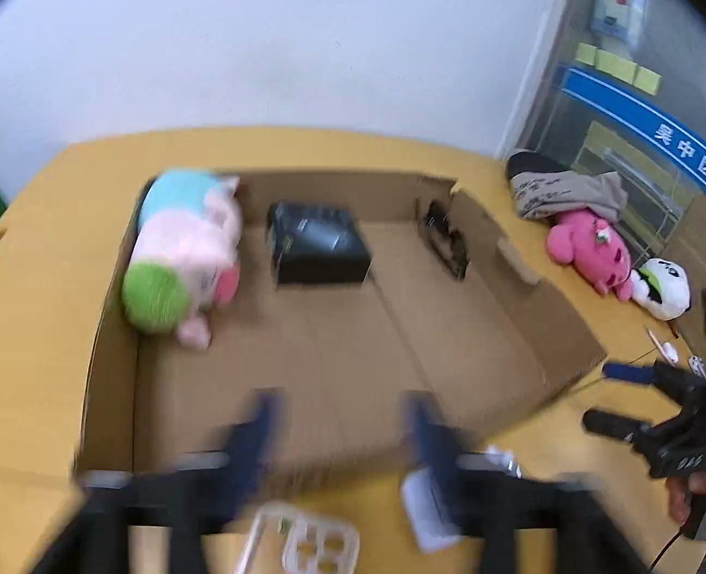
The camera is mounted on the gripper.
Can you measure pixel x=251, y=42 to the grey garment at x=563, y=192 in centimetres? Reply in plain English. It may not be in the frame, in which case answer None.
About 77.2 cm, straight-line.
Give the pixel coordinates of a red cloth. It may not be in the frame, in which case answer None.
None
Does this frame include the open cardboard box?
Yes.
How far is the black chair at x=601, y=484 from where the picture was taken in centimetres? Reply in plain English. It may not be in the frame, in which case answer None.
None
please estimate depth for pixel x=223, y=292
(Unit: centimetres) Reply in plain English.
Depth: 27.5 cm.
